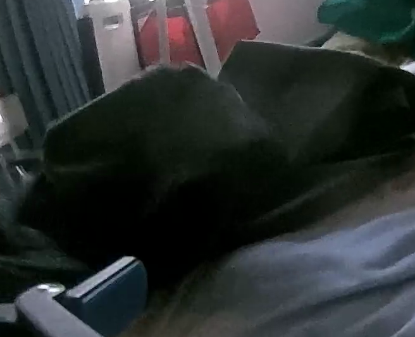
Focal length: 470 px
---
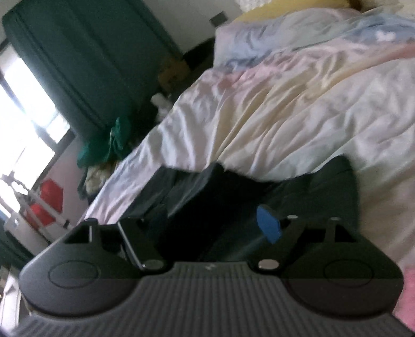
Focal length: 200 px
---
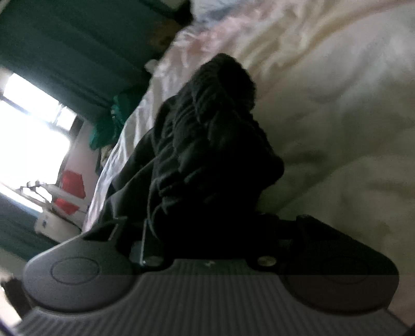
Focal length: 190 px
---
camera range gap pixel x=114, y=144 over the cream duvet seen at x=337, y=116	53 inches
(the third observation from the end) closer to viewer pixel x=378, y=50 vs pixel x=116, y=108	pixel x=116, y=108
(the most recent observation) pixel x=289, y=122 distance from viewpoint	6 inches
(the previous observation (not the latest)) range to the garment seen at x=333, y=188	7 inches
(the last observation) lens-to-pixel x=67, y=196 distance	44 inches
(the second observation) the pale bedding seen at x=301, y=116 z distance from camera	13 inches
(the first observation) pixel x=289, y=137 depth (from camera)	19 inches
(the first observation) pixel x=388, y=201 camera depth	16 inches
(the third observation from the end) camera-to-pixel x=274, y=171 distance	18 inches
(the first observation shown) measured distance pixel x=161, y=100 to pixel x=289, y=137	5 inches
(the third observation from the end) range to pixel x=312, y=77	20 inches
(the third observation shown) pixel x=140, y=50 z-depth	58 inches
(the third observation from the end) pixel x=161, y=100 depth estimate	18 inches
